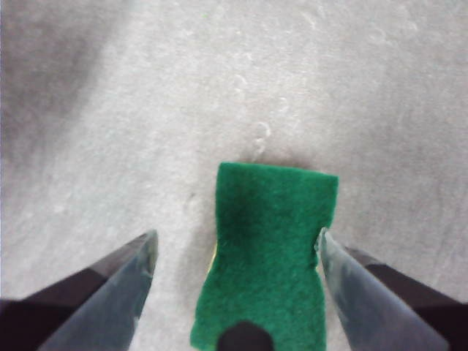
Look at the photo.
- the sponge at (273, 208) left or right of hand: right
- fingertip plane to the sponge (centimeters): 2.3
